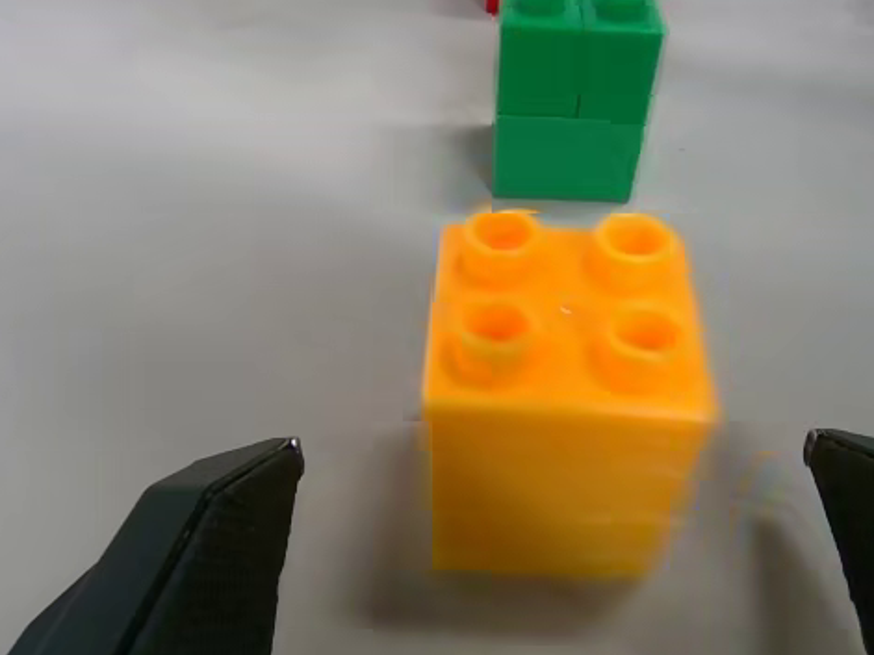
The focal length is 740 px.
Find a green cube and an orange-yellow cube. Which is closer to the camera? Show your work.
Green cube: at (539, 78), depth ≈ 13.9 cm
Orange-yellow cube: at (572, 410), depth ≈ 8.0 cm
Compare the depths: 8.0 < 13.9
Answer: orange-yellow cube
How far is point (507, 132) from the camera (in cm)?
14.8
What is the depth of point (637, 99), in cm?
14.1
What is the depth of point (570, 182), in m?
0.16
